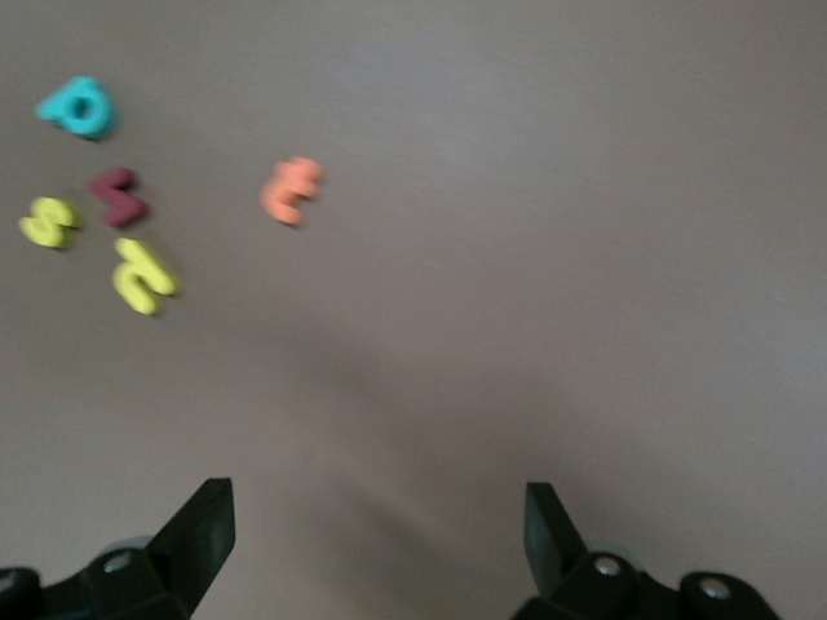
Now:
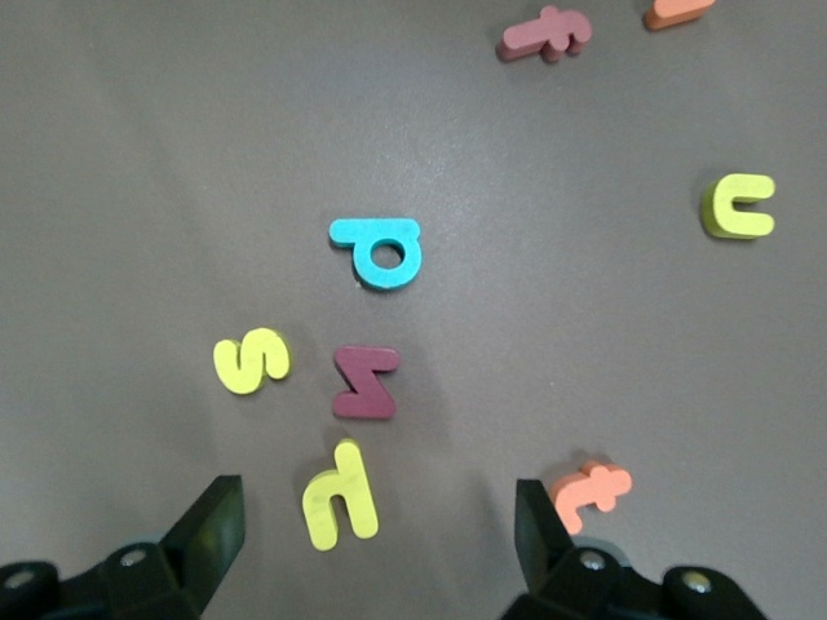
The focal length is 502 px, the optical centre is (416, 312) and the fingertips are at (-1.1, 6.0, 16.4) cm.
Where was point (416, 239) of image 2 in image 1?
[89, 87]
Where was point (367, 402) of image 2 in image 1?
[123, 209]
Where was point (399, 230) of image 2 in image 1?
[78, 88]
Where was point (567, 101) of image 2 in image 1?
out of view
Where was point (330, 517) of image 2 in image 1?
[139, 290]
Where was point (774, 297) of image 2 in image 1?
out of view
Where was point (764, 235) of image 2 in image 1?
out of view
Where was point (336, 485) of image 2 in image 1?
[132, 270]
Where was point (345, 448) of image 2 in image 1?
[123, 244]
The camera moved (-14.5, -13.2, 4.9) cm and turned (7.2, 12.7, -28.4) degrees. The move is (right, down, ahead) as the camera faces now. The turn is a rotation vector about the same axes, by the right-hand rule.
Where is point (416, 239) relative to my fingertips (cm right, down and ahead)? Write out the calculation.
Match in image 1: (89, 87)
Lens distortion: small
Corrected for the turn = (89, 87) rotated by (-7.2, -12.7, 28.4) degrees = (95, -34)
Parallax in x = 95 - 416 = -321 px
Pixels from centre = 95 - 416 = -321 px
Depth = (focal length · move right - pixels from centre · move ahead) / parallax = (502 · (-14.5) - (-321) · 4.9) / (-321) = (-7279 - (-1572.9)) / (-321) = -5706.1 / (-321) = 17.8 cm
Right of the camera = (x - centre x) · depth / focal length = (416 - 416) · 17.8 / 502 = 0.0 cm
Down from the camera = (y - centre y) · depth / focal length = (239 - 312) · 17.8 / 502 = -2.6 cm
From the fingertips = (right, down, depth) - fingertips = (0.0, -2.6, 17.8) - (-1.1, 6.0, 16.4) = (1.1, -8.6, 1.4) cm
Between the fingers? no
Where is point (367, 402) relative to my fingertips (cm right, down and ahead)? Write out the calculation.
Match in image 1: (123, 209)
Lens distortion: small
Corrected for the turn = (123, 209) rotated by (-7.2, -12.7, 28.4) degrees = (55, 91)
Parallax in x = 55 - 367 = -312 px
Pixels from centre = 55 - 416 = -361 px
Depth = (focal length · move right - pixels from centre · move ahead) / parallax = (502 · (-14.5) - (-361) · 4.9) / (-312) = (-7279 - (-1768.9)) / (-312) = -5510.1 / (-312) = 17.7 cm
Right of the camera = (x - centre x) · depth / focal length = (367 - 416) · 17.7 / 502 = -1.7 cm
Down from the camera = (y - centre y) · depth / focal length = (402 - 312) · 17.7 / 502 = 3.2 cm
From the fingertips = (right, down, depth) - fingertips = (-1.7, 3.2, 17.7) - (-1.1, 6.0, 16.4) = (-0.6, -2.8, 1.3) cm
Between the fingers? no
